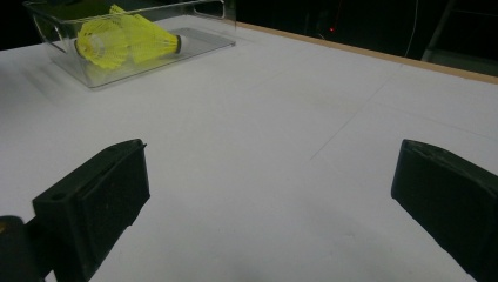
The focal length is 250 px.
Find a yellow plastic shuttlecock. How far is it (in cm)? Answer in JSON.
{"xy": [101, 40], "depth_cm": 28.0}
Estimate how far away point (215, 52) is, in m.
0.41
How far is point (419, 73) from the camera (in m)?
0.36
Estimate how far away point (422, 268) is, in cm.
14.1
